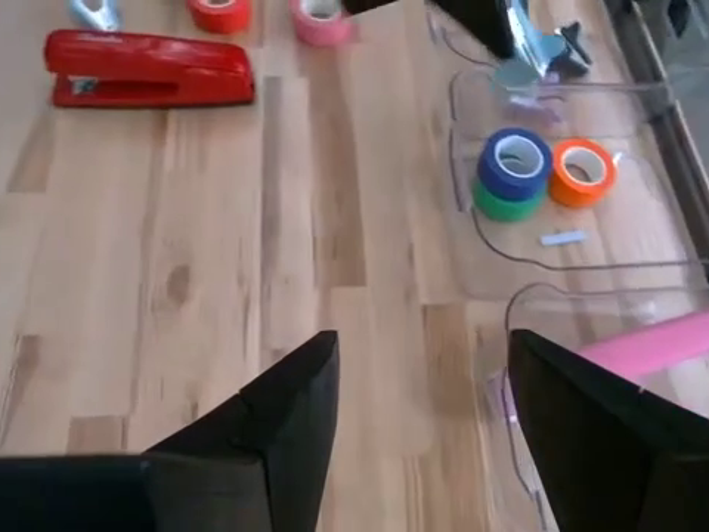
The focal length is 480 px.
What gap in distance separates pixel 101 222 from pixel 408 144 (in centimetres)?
28.3

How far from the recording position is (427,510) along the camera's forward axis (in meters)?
0.342

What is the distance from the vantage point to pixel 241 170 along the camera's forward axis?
0.446m

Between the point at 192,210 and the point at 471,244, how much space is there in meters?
0.248

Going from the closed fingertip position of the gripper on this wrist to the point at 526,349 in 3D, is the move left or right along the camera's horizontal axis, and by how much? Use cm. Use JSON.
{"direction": "right", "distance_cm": 1.7}

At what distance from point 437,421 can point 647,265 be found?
0.247 m

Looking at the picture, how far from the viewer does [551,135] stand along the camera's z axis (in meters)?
0.481

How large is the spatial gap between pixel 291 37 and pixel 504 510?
487 millimetres

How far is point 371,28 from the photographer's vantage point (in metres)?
0.526

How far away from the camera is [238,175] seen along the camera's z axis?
1.456ft

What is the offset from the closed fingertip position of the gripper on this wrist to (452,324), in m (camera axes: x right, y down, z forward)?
(0.065, 0.030, 0.290)

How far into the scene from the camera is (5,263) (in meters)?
0.399

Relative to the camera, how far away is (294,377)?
8.2 cm

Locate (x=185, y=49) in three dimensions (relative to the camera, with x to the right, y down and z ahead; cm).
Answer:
(-14.9, -19.2, 43.4)

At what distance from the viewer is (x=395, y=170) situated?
1.496 ft

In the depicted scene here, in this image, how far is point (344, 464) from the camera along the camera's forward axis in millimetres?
352

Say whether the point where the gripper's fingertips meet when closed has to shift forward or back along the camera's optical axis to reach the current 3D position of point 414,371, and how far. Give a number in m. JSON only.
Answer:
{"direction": "forward", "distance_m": 0.274}

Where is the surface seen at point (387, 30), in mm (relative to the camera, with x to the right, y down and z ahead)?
(37, -259, 527)

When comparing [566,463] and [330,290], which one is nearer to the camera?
[566,463]

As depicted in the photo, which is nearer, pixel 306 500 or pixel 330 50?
pixel 306 500

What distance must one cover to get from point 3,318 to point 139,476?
1.405 ft

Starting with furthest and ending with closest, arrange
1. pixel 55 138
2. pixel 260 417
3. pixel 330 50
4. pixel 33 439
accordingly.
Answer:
pixel 330 50 > pixel 55 138 > pixel 33 439 > pixel 260 417

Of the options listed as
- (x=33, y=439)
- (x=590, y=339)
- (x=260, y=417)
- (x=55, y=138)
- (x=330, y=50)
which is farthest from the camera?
(x=330, y=50)

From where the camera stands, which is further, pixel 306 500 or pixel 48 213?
pixel 48 213

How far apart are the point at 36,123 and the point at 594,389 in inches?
20.57

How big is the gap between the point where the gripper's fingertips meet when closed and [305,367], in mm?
34

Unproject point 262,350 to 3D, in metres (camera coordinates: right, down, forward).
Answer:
(-0.072, 0.066, 0.383)
